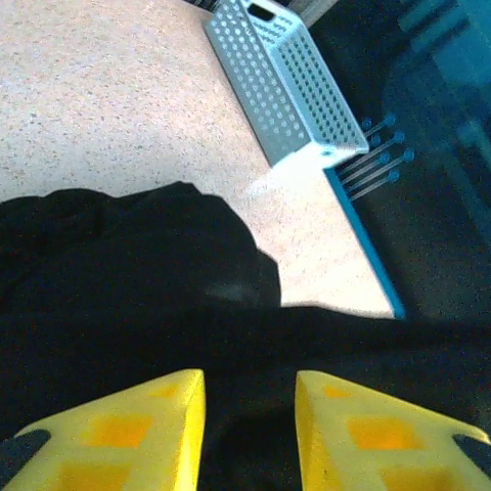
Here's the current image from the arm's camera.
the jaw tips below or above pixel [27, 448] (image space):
above
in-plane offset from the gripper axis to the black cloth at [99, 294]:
left: 4in, then down: 3in
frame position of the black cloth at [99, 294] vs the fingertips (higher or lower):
higher
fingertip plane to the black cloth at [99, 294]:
6in
